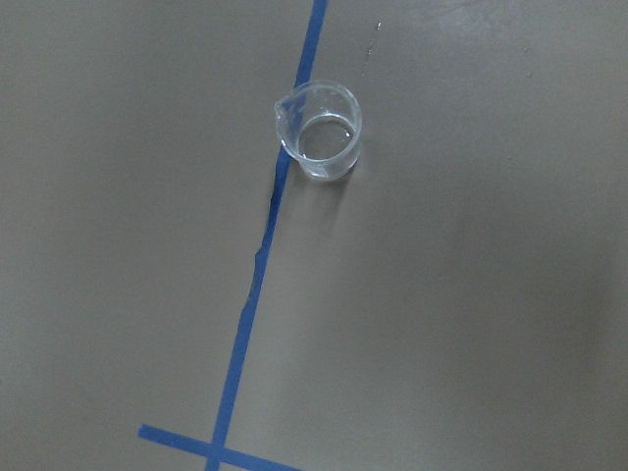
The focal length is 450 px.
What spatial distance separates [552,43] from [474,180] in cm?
10.6

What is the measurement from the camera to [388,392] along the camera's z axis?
1.008 feet

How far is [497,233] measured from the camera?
303 millimetres

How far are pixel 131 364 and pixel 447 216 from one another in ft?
0.818

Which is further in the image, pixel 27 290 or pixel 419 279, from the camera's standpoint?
pixel 27 290

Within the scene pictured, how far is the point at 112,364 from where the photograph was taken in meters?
0.333

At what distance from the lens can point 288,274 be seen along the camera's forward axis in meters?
0.320

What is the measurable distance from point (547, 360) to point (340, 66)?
0.799ft

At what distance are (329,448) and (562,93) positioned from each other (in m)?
0.287

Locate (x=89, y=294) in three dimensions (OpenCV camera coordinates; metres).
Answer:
(-0.168, 0.045, 0.338)

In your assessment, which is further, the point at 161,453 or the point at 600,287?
the point at 161,453

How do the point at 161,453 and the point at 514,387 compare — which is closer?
the point at 514,387

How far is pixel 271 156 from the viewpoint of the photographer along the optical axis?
326 millimetres

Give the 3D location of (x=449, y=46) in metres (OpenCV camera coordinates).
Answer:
(0.093, -0.130, 0.313)

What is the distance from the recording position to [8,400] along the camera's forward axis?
1.123 feet

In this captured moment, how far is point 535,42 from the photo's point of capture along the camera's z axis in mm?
306

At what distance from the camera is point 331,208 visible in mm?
318

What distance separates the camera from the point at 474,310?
30.3 centimetres

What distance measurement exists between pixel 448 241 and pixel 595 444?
0.158 meters

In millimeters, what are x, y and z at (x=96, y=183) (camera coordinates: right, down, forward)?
(-165, -38, 342)

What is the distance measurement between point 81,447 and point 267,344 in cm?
16.0
